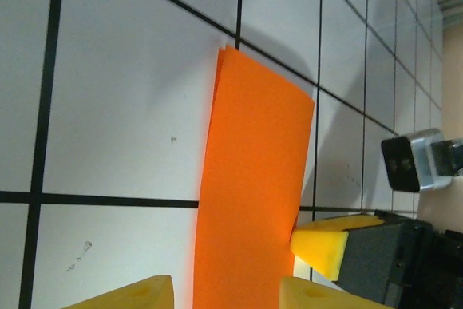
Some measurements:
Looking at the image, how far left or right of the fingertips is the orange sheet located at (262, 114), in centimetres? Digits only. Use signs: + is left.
-2.4
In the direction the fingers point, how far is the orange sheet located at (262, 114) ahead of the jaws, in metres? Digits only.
0.129
